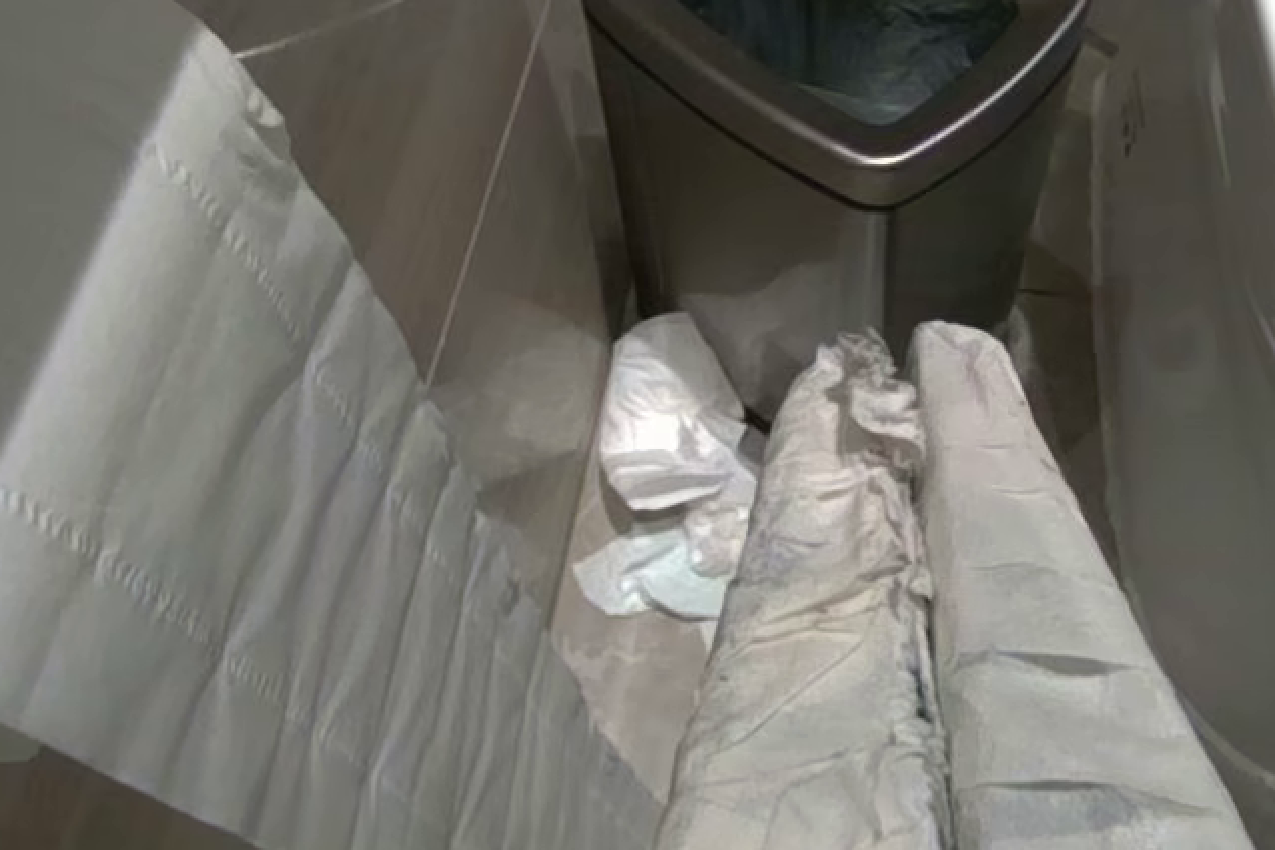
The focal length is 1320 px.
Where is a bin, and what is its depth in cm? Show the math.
Pixel: (834, 15)
Endpoints: (611, 143), (1072, 59)
Size in pixels = sqrt((1072 - 611)^2 + (143 - 59)^2) = 469 px
Physical size ≈ 24.2 cm
Distance = focal length * physical size / size in pixels = 1320 * 24.2 / 469 = 68.1 cm
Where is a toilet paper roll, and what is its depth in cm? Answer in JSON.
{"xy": [7, 460], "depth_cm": 15.8}
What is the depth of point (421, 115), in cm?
51.2
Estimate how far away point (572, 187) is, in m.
0.74
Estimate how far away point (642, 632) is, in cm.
79.4
